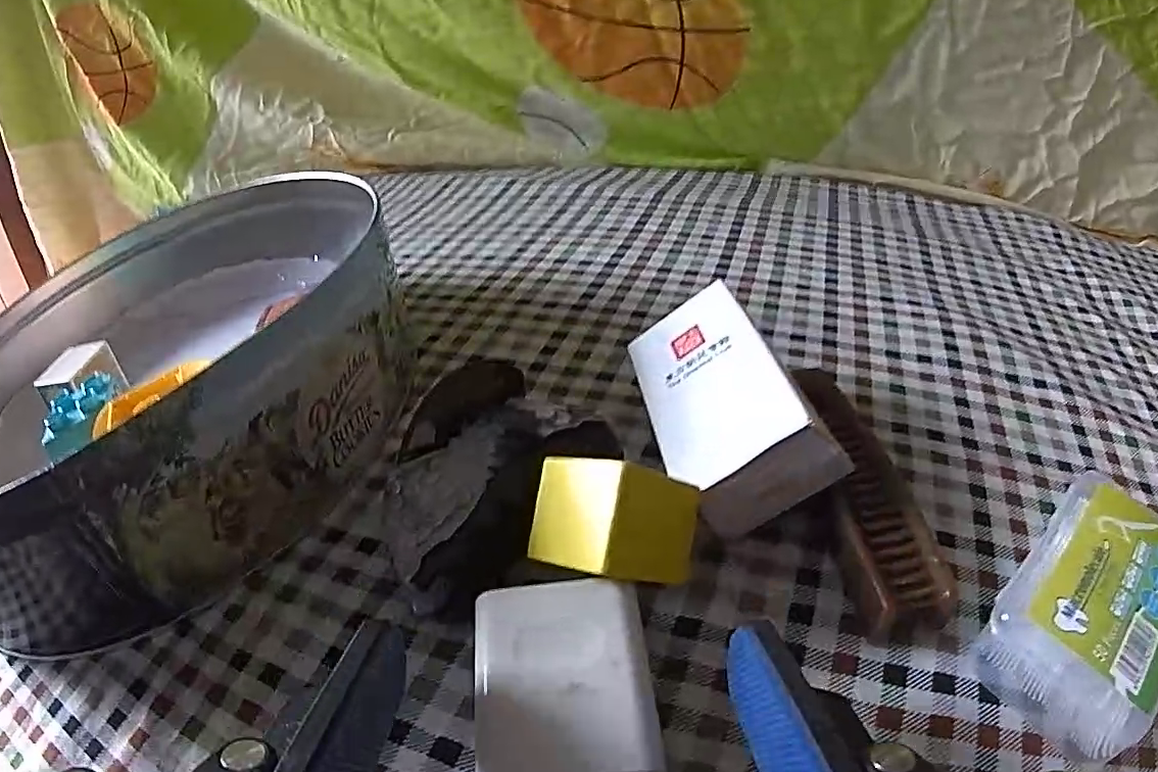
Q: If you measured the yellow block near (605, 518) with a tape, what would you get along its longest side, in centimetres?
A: 3.8 centimetres
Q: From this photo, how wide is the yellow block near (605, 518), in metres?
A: 0.025 metres
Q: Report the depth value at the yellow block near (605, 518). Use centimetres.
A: 13.4 centimetres
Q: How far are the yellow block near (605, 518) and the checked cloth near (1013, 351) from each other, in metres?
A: 0.214 metres
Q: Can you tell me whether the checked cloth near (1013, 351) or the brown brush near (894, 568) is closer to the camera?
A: the brown brush
